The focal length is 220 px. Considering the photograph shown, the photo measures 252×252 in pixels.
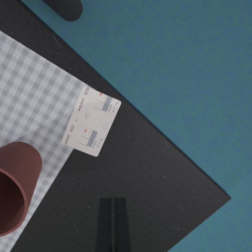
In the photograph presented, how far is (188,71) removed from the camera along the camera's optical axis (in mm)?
893

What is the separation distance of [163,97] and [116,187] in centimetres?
64.1

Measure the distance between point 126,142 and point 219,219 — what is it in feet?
3.295

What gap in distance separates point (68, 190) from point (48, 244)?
0.342 feet

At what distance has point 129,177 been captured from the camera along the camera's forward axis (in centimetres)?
32.8

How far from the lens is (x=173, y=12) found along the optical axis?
829 millimetres

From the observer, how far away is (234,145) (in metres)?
0.995

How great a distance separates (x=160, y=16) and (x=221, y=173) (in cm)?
71.5

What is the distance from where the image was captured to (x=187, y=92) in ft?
3.007

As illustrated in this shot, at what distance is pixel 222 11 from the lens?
840mm

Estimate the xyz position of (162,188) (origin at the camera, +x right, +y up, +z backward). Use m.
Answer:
(0.054, -0.093, -0.336)

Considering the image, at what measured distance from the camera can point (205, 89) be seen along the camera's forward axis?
919mm

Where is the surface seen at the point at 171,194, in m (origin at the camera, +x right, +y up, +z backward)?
(0.068, -0.103, -0.340)

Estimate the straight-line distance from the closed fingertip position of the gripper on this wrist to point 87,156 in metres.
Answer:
0.220

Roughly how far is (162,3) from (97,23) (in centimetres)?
24.2

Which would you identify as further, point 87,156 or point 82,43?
point 82,43

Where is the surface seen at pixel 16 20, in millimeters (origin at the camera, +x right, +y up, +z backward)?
(-131, 125, -260)

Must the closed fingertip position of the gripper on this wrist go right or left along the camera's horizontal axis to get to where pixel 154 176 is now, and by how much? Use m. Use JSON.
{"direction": "right", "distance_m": 0.047}

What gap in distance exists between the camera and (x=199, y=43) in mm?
866

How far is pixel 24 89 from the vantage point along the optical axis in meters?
0.282

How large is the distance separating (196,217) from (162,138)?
144 mm

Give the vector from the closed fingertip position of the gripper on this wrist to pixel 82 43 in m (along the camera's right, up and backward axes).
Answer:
(-0.158, 0.348, -0.738)
